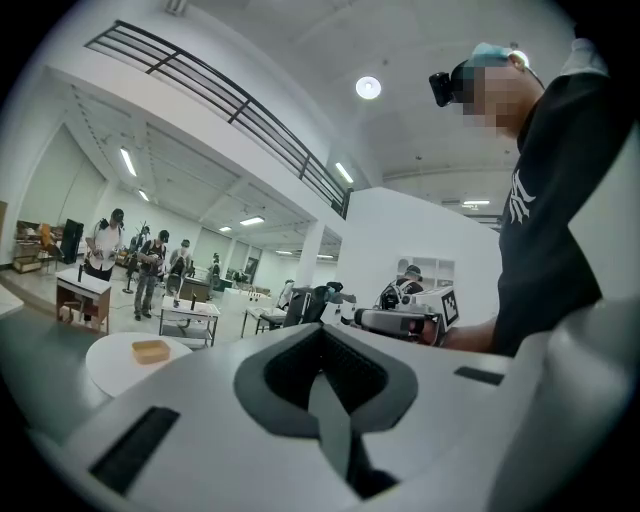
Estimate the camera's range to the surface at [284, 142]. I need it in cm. 237.5 centimetres
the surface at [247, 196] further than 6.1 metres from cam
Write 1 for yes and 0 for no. 0
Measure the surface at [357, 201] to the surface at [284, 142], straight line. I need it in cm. 213.2 centimetres
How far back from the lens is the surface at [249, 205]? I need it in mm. 3330 millimetres
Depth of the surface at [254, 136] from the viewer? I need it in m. 1.947 metres
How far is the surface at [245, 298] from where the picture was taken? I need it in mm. 4299 millimetres
